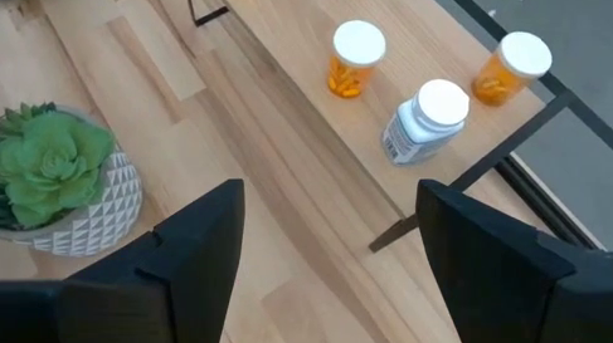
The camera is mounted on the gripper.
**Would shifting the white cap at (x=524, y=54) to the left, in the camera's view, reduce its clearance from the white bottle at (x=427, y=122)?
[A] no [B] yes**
B

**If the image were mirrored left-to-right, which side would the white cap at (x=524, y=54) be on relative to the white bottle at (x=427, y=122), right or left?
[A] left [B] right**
A

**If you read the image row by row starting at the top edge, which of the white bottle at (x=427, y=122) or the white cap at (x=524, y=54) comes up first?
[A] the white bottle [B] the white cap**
B

